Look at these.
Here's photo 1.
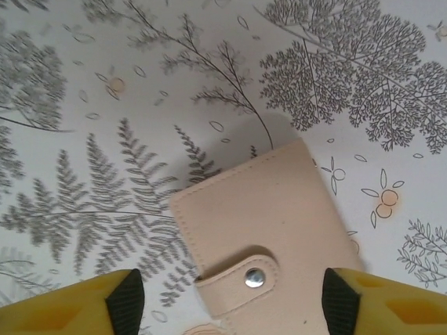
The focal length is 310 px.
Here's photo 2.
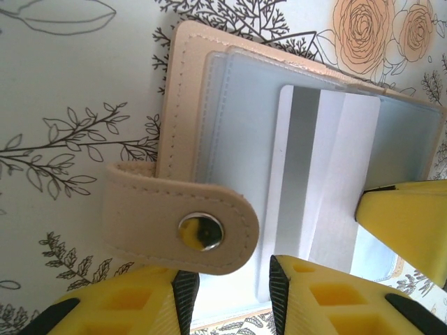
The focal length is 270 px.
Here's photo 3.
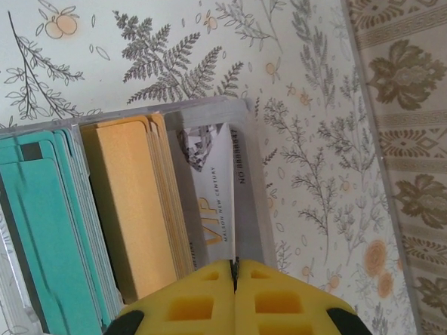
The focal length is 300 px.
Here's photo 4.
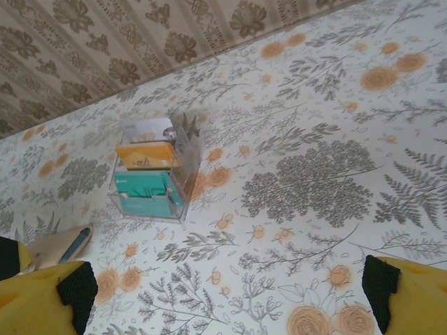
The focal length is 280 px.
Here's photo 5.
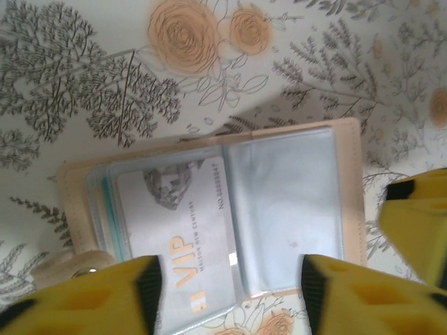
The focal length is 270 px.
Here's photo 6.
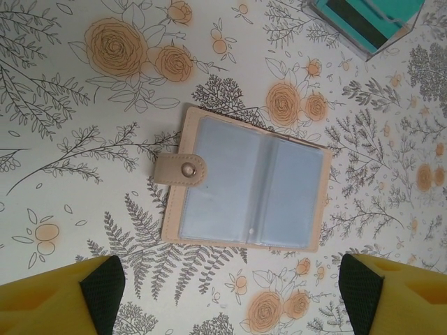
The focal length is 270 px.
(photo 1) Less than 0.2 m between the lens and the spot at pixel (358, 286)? Yes.
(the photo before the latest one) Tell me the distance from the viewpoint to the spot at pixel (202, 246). ~0.15 m.
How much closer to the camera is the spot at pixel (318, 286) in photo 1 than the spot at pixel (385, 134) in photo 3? 0.17 m.
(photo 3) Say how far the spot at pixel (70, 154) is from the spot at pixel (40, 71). ~0.07 m.
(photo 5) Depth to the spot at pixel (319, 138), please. ~0.16 m.
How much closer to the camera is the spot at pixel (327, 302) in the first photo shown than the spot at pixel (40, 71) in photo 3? 0.07 m.
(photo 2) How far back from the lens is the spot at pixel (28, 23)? ~0.06 m.
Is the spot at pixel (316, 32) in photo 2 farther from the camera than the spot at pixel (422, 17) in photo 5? No.
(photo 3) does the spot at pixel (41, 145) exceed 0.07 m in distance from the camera Yes.
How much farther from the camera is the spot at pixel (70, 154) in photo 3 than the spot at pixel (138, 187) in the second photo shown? 0.06 m.
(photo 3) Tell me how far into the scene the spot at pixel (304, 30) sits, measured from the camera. ~0.24 m.
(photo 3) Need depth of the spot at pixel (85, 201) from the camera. ~0.12 m.
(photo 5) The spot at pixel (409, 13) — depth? ~0.23 m.
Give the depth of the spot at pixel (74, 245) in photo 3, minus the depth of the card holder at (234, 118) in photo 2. 0.04 m.
